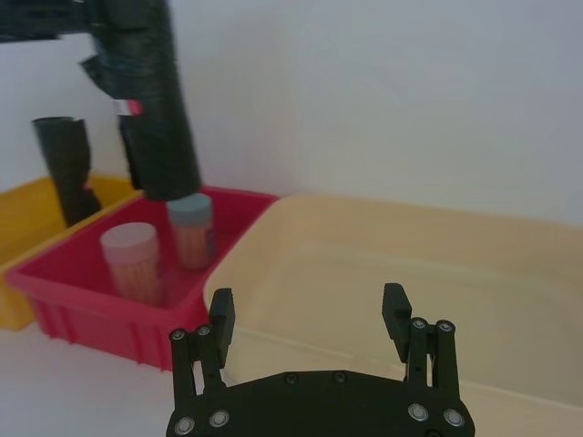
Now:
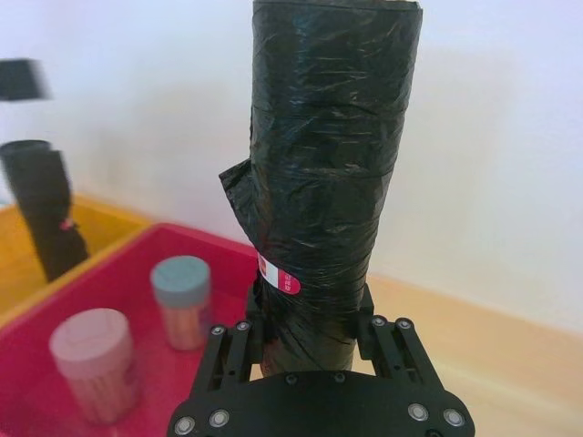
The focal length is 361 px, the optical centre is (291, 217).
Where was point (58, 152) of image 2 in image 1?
[81, 121]
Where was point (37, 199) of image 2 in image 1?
[65, 160]
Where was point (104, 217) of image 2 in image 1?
[113, 184]
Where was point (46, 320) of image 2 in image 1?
[85, 242]
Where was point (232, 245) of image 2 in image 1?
[225, 190]
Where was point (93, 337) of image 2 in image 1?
[131, 235]
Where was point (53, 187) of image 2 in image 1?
[77, 149]
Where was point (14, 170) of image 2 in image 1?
[47, 135]
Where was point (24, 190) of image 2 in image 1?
[55, 152]
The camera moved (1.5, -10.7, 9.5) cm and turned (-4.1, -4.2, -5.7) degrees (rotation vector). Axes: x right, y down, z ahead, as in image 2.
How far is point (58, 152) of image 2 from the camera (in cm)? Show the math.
Match in image 1: (81, 121)
Lens distortion: small
Without the rotation = (81, 121) rotated by (4.1, 4.2, 5.7) degrees = (122, 78)
Shift in y = 78 − 152 = -74 px
Pixels from centre = 78 − 217 = -139 px
Depth = (focal length × move down − pixels from centre × move ahead) / shift = (361 × (-10.7) − (-139) × 9.5) / (-74) = (-3862.7 − (-1320.5)) / (-74) = -2542.2 / (-74) = 34.4 cm
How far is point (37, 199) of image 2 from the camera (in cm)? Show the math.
Match in image 1: (65, 160)
Lens distortion: small
Without the rotation = (65, 160) rotated by (4.1, 4.2, 5.7) degrees = (105, 116)
Shift in y = 116 − 199 = -83 px
Pixels from centre = 116 − 217 = -101 px
Depth = (focal length × move down − pixels from centre × move ahead) / shift = (361 × (-10.7) − (-101) × 9.5) / (-83) = (-3862.7 − (-959.5)) / (-83) = -2903.2 / (-83) = 35.0 cm
